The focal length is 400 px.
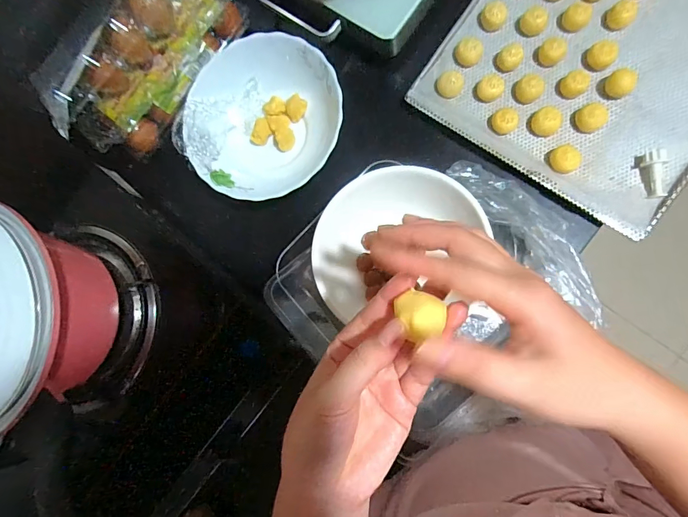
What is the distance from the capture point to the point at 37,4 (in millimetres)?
410

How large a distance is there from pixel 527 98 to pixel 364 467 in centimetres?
42.8

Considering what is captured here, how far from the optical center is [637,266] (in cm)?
132.1

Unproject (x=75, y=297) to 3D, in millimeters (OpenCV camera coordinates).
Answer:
(-230, 33, 340)

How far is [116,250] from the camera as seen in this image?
45.5cm

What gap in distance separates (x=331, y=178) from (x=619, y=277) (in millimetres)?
1238

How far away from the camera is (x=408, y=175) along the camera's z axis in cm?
40.3

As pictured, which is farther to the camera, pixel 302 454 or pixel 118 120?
pixel 118 120

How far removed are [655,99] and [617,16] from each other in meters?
0.103

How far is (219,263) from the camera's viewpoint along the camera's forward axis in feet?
1.837

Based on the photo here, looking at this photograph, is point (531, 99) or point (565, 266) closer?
point (565, 266)

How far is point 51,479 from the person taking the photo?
0.482 m

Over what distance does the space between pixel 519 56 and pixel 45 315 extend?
0.536 m

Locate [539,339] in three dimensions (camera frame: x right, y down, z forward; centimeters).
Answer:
(9.6, 4.0, 19.4)

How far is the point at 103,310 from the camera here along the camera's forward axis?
38.7 centimetres

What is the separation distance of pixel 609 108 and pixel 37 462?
0.792 metres

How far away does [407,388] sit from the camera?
24.8 cm

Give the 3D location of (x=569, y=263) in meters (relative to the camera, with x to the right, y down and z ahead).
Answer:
(0.223, 0.005, 0.393)

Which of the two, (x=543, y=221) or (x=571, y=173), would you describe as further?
(x=571, y=173)

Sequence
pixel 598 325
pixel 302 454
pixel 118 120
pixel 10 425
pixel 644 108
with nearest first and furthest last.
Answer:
1. pixel 302 454
2. pixel 10 425
3. pixel 598 325
4. pixel 644 108
5. pixel 118 120

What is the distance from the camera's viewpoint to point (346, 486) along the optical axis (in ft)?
0.750

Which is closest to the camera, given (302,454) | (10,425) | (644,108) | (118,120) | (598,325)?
(302,454)

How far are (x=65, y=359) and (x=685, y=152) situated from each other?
2.081 feet
